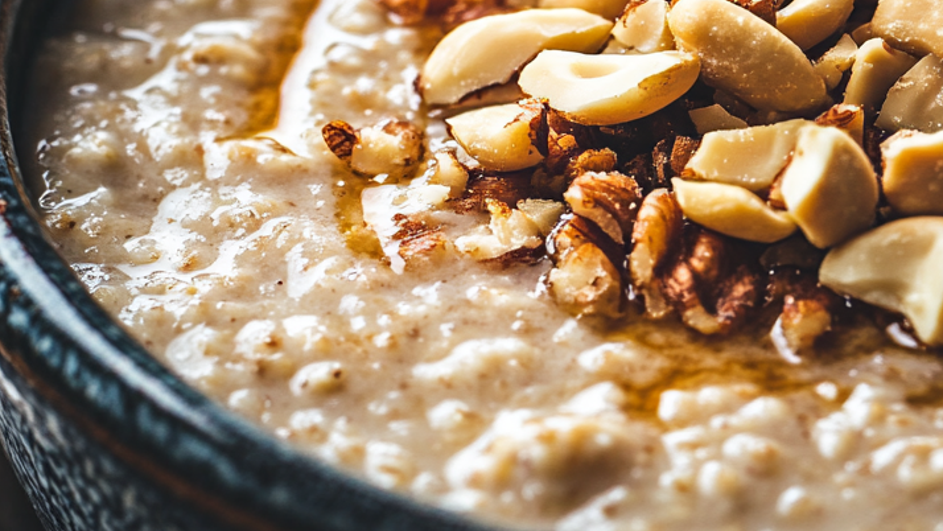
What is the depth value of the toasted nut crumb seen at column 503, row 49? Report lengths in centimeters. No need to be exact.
The toasted nut crumb seen at column 503, row 49 sits about 21 centimeters away.
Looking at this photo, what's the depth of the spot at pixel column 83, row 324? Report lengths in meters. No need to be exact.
That's 0.17 meters.
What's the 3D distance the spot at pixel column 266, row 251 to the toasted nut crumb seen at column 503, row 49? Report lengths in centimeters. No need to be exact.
Somewhere around 3 centimeters.
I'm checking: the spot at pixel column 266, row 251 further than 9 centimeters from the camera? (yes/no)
Yes.
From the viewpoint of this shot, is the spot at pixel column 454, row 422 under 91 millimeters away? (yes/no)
No.
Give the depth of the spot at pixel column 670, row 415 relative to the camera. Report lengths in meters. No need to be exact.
About 0.18 meters from the camera.
